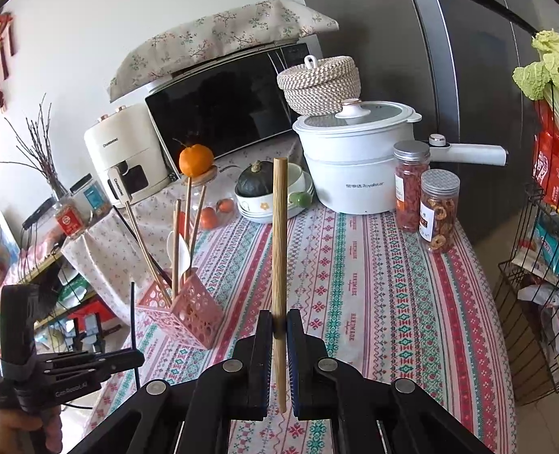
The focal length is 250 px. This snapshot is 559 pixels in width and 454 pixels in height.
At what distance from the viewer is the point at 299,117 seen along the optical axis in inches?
19.26

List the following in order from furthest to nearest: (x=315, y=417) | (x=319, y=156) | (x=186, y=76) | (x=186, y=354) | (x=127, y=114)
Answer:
(x=127, y=114) > (x=186, y=76) > (x=319, y=156) > (x=186, y=354) > (x=315, y=417)

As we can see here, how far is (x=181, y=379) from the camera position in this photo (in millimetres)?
278

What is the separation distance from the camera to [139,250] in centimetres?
72.1

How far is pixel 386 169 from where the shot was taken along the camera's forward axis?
373 millimetres

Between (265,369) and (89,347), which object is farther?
(89,347)

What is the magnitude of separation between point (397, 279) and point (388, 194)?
0.513 feet

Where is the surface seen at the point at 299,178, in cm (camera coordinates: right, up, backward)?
(4.0, 9.6, -48.5)

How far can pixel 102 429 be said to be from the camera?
35mm

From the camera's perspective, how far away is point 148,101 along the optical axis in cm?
50.0

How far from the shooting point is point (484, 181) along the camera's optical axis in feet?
1.707

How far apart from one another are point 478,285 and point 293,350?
0.320 meters

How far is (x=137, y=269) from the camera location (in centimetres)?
73.4

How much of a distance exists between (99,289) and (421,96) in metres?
1.157

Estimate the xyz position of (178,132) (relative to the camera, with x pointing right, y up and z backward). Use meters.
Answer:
(-0.256, 0.247, -0.568)

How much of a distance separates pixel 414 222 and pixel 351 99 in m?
0.249

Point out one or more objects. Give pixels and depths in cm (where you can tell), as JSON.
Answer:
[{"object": "dark squash", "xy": [257, 180], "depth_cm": 48.6}, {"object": "holder", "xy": [182, 309], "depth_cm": 28.0}, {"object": "black chopstick", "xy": [133, 326]}, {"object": "microwave", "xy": [223, 107], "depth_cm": 57.6}, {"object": "white pot", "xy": [356, 164], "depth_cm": 37.8}, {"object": "wooden chopstick", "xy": [279, 244], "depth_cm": 11.8}]

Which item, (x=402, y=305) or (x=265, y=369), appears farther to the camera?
(x=402, y=305)
